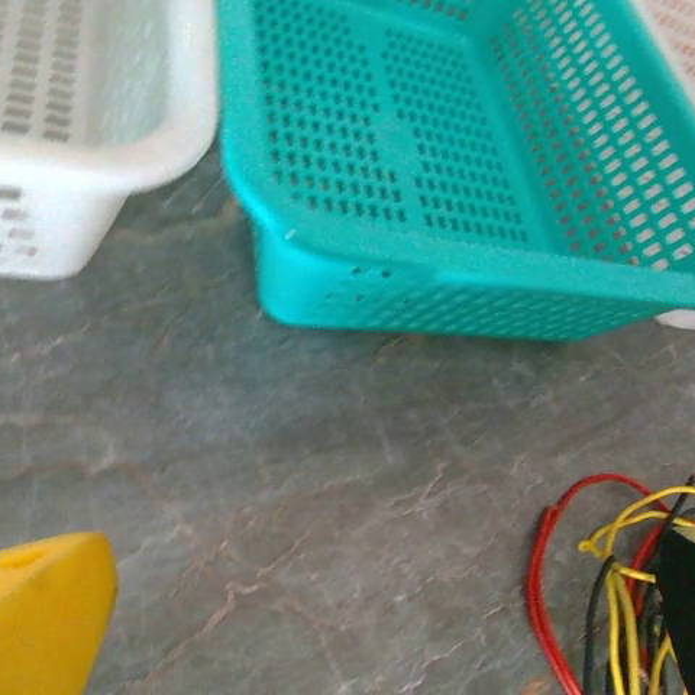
Please say whether the teal basket @ <466, 167> lies to the right of the robot's hand.
Answer:
yes
Tell me which way, left or right, the TCP should go for the white basket @ <61, 107>.
Answer:
Relative to the end effector, the white basket @ <61, 107> falls on the left.
To aim at the white basket @ <61, 107>, must I shift up or down in what my camera sees?
Answer:
To line up on the white basket @ <61, 107>, the camera view shows the gripper should go up.
What forward advance puts the fingertips level with the teal basket @ <466, 167>, in centimeters?
Answer:
The axial distance from the jaws to the teal basket @ <466, 167> is 32.5 cm.
Please tell me the depth of the white basket @ <61, 107> as seen from the camera. Measure in centimeters.
Answer:
The range from the camera to the white basket @ <61, 107> is 26.9 cm.
